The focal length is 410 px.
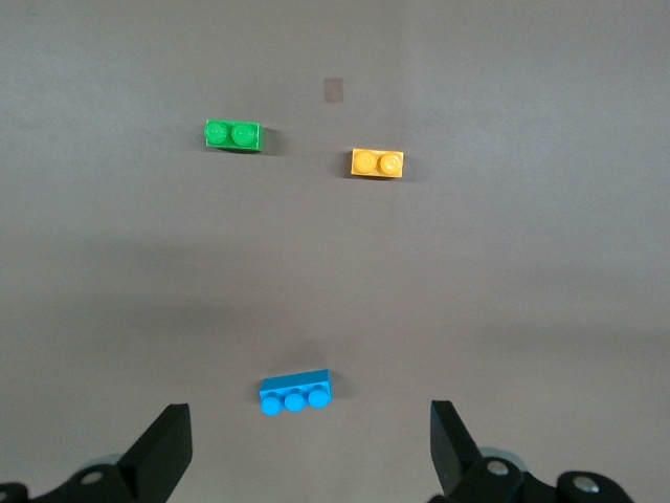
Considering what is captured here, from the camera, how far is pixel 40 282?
0.549 meters

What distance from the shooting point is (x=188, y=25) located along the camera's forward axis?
497mm

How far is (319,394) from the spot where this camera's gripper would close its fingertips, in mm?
397

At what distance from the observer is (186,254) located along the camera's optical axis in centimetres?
54.8

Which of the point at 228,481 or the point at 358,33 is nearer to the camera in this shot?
the point at 358,33

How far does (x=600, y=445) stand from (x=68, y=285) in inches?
31.90

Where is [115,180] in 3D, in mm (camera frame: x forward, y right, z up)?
(528, -292, 99)

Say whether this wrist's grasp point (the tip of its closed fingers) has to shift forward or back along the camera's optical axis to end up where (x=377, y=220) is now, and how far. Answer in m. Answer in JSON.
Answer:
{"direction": "forward", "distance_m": 0.381}

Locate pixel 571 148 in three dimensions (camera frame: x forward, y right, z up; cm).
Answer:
(53.3, 30.8, 14.3)

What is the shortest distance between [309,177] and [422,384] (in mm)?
335

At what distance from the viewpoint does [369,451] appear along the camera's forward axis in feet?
1.989

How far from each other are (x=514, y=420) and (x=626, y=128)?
43.6 centimetres

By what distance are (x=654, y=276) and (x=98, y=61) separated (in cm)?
79.5

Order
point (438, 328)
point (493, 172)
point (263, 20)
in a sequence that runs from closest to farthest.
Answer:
1. point (263, 20)
2. point (493, 172)
3. point (438, 328)

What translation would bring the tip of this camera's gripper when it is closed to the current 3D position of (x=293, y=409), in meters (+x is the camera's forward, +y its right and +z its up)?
(0.373, -0.049, -0.141)

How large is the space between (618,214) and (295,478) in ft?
1.967

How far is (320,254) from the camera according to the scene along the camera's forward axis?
1.810 feet

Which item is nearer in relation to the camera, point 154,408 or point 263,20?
point 263,20

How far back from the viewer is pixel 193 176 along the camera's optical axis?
53.0 centimetres

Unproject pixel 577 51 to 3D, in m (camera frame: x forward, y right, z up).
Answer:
(0.512, 0.304, 0.260)

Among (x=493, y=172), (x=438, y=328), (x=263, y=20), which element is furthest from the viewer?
(x=438, y=328)

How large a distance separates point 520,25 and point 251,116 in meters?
0.358

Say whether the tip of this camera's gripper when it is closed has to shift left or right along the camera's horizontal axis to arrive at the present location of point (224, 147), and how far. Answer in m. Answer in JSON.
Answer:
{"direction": "left", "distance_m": 0.127}

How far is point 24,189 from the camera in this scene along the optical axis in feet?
1.727

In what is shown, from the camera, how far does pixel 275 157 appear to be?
528 mm

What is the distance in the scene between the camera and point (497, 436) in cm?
60.6

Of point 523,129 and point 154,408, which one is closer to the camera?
point 523,129
